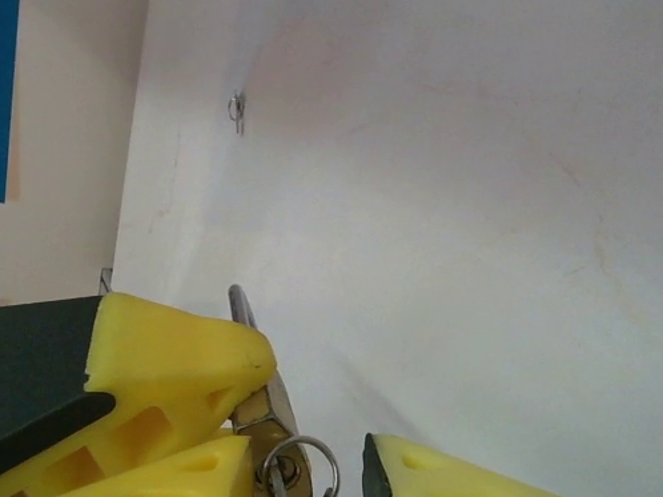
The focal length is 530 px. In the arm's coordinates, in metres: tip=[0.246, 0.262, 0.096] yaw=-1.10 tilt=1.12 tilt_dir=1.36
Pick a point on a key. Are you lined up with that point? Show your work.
Key: at (281, 487)
Going straight down, the gripper lands at: (583, 425)
Offset right in the image ~ -0.014 m
Offset up in the image ~ -0.008 m
Image right, in the arm's axes = (cos(yaw), sin(yaw)) = (cos(-1.10), sin(-1.10)) = (0.454, -0.891)
Image up, in the arm's axes = (-sin(yaw), cos(yaw)) = (0.891, 0.454)
Move = offset right * image right + offset up * image up = -0.014 * (0.454, -0.891) + (-0.008) * (0.891, 0.454) = (-0.013, 0.009) m
Goal = tip + move = (0.246, 0.262) + (-0.013, 0.009) = (0.233, 0.271) m
Distance to move = sqrt((-0.013)**2 + 0.009**2) = 0.016 m
Lined up (within 0.02 m)? 0.016 < 0.02, so yes
